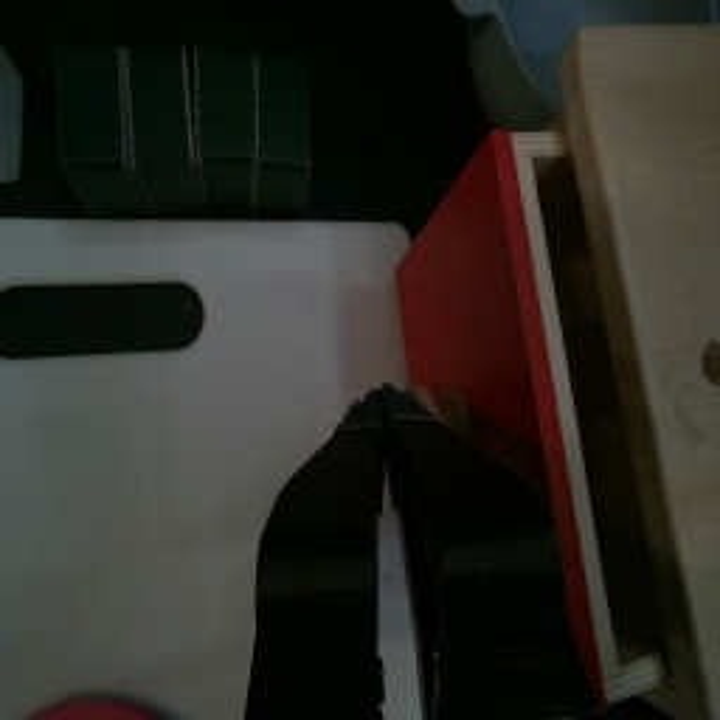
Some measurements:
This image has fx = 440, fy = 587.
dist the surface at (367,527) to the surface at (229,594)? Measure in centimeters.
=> Around 13 cm, point to point.
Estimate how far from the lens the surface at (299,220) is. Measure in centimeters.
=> Depth: 22 cm.
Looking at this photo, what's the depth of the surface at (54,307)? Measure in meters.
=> Roughly 0.18 m from the viewpoint.
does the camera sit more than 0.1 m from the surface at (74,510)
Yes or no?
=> Yes
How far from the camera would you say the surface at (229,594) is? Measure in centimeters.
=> Somewhere near 18 cm.
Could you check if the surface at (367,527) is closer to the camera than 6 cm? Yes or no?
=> No
